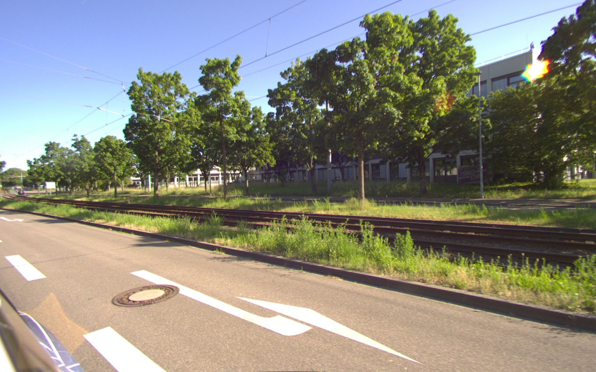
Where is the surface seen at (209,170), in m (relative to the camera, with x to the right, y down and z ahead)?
(-12.07, -2.03, 44.64)

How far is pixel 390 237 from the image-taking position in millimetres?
9192

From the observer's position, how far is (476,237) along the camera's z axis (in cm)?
847

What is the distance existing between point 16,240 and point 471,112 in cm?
2521

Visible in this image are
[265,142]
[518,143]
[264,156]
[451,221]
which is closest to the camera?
[451,221]

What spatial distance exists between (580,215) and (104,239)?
14.6 m

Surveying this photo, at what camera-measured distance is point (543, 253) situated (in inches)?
247

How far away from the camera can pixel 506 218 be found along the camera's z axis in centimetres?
1090

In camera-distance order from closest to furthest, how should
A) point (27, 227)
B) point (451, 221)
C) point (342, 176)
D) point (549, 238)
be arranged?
point (549, 238), point (451, 221), point (27, 227), point (342, 176)

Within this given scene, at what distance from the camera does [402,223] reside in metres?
11.3

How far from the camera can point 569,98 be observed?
1888 cm

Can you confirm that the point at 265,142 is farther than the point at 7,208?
Yes

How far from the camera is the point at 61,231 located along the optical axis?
11746 mm

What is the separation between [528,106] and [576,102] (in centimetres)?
839

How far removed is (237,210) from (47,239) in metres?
10.7

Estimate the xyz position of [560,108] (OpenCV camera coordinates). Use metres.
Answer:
(16.88, -4.69, 19.57)

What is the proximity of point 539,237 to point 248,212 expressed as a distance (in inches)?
530

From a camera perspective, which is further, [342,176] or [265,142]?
[342,176]

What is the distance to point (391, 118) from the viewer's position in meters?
13.1

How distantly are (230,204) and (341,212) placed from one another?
28.4ft

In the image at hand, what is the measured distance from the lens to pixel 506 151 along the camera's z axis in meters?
28.4

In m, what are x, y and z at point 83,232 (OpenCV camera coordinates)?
(-7.64, 1.66, 11.25)

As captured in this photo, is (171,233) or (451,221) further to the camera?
(451,221)
